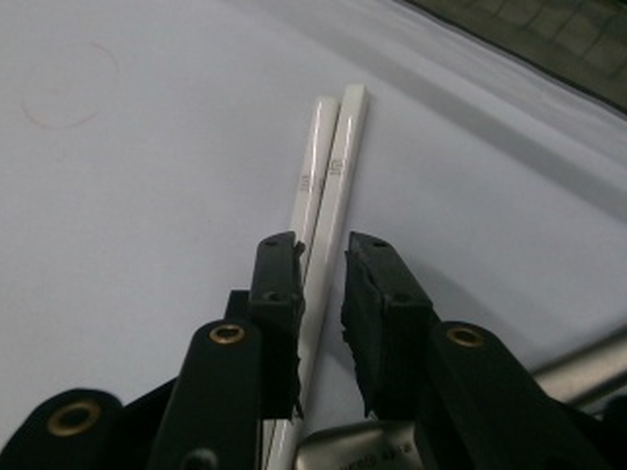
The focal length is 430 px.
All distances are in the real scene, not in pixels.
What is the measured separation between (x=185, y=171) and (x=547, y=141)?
11.4 centimetres

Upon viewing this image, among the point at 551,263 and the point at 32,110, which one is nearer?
the point at 551,263

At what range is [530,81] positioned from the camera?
14.2 cm

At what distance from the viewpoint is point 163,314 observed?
4.95 inches

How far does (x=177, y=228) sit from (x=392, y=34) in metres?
0.10

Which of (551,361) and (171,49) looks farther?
(171,49)

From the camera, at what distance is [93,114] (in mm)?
149

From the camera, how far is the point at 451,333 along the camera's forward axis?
0.236ft

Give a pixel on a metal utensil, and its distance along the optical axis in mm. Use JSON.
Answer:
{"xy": [616, 347], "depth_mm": 117}

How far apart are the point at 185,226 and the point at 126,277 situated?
2.4 cm

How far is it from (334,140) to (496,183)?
0.168 ft

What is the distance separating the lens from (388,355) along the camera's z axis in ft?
0.24

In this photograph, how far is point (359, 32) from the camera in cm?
15.2

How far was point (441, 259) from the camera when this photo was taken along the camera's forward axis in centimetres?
12.7

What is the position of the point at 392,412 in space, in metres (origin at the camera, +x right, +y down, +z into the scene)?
(0.013, 0.031, 0.074)

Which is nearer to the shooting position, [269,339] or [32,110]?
[269,339]

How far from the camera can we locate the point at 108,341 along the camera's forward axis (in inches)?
4.89

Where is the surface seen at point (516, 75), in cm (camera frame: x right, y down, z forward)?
(6.5, -5.2, 14.3)
